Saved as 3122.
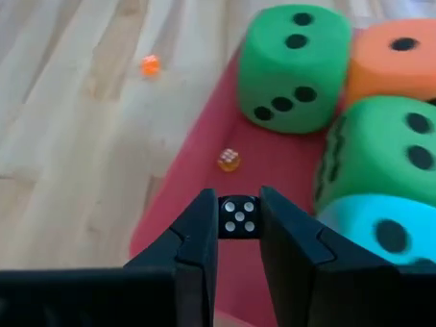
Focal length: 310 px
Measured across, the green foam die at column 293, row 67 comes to 0.078 m.
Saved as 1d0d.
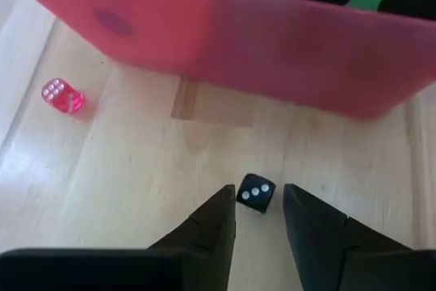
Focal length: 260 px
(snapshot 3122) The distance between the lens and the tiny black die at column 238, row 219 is 0.098 m.
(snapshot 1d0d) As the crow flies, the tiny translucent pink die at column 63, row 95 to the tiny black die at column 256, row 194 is 0.113 m.
